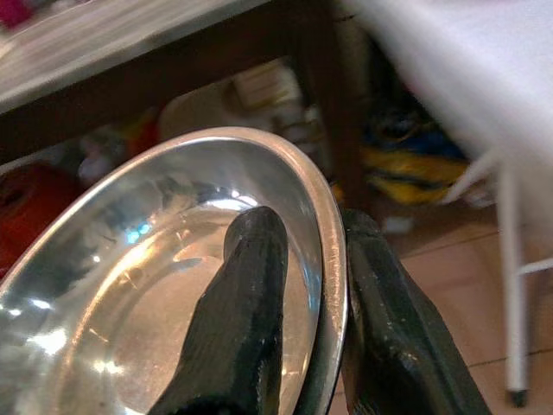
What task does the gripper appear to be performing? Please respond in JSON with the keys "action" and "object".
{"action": "holding by the rim", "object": "shiny metal dish"}

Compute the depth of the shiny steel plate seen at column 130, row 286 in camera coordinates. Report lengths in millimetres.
167

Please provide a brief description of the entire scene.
Two dark gripper fingers hold the rim of a shiny, round metal dish in an indoor space. Behind it are a table with dark wooden supports, a pale surface on the right with white legs beneath it, and a tiled floor. Various blurred items, including something yellow and blue, are visible in the background beneath the furniture.

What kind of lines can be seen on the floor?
The floor is marked by thin, straight lines that divide it into tiles.

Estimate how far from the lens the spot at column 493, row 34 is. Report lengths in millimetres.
173

